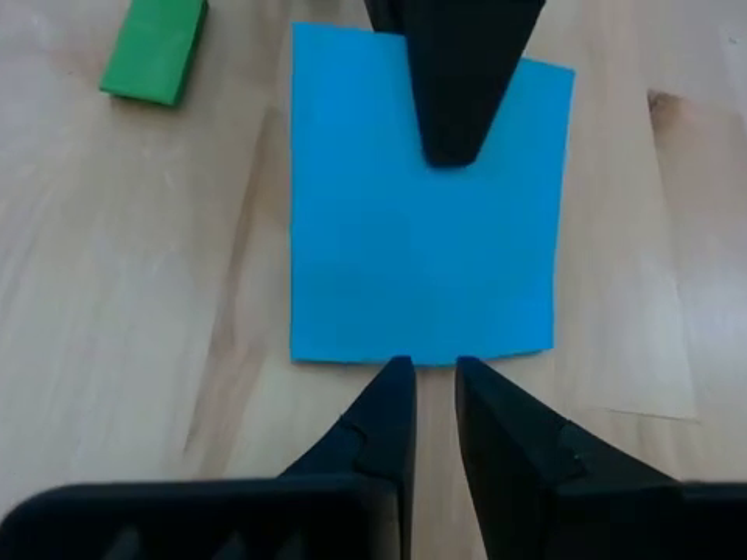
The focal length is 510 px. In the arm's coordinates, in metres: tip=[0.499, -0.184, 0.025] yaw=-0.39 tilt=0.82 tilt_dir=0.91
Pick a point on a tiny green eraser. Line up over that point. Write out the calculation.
Tiny green eraser: at (156, 45)
Going straight down, the gripper lands at: (407, 393)
Error right in the picture ≈ -0.076 m
Error up in the picture ≈ 0.094 m
Picture right, in the arm's axes = (cos(yaw), sin(yaw)) = (cos(-0.39), sin(-0.39)) = (0.925, -0.380)
Picture up, in the arm's axes = (-sin(yaw), cos(yaw)) = (0.380, 0.925)
Move = error right · picture right + error up · picture up = -0.076 · (0.925, -0.380) + 0.094 · (0.380, 0.925) = (-0.035, 0.116) m
Goal = tip + move = (0.499, -0.184) + (-0.035, 0.116) = (0.464, -0.068) m
Length of the move = √((-0.035)² + 0.116²) = 0.121 m
Lined up to begin with (within 0.02 m)? 0.121 ≥ 0.02, so no
